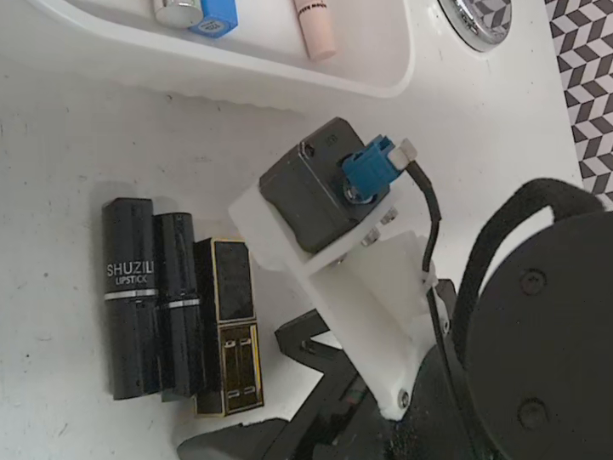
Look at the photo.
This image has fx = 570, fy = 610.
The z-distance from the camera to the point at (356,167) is 190 millimetres.
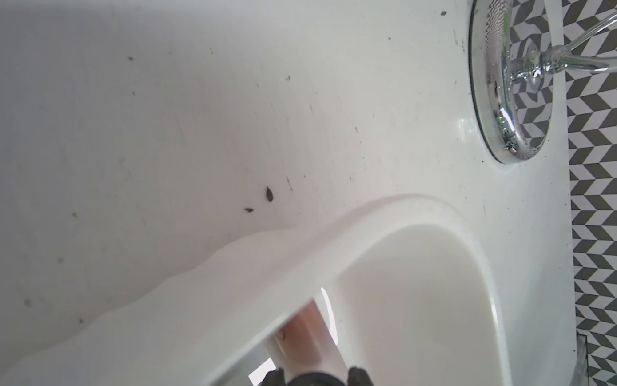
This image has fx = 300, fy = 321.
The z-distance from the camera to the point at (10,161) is 73 millimetres.
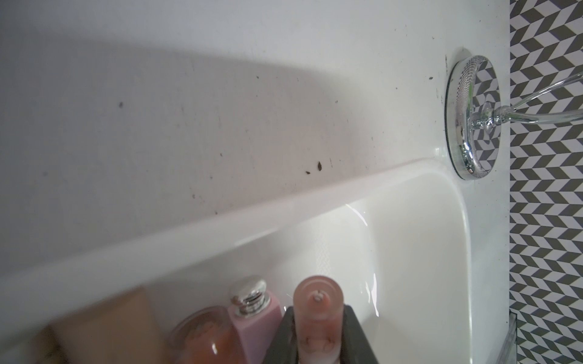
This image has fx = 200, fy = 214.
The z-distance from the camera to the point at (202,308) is 95 millimetres.
